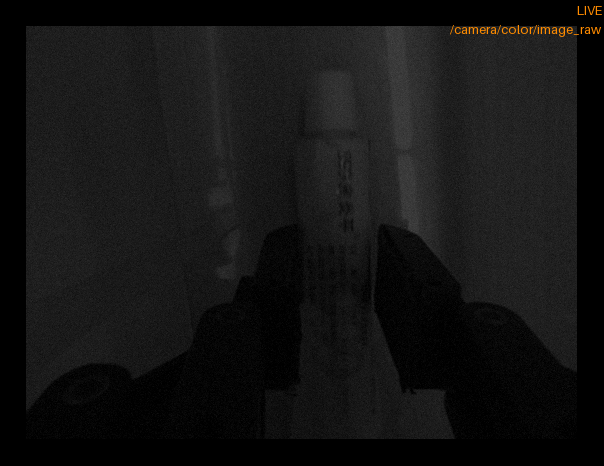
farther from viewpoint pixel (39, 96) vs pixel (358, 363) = pixel (39, 96)
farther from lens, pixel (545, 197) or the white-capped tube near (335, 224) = pixel (545, 197)
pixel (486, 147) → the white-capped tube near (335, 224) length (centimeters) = 6.4
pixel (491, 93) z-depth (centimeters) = 11.6
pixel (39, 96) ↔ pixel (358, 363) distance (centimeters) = 12.9
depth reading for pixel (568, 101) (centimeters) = 11.6
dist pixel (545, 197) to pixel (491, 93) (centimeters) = 3.8
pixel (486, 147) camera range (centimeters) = 11.9
